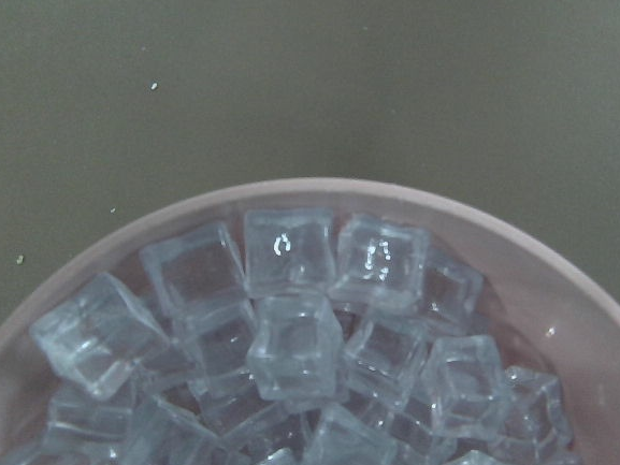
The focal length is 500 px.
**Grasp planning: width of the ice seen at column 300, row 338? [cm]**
2.6 cm

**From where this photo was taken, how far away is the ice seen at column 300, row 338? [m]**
0.141 m

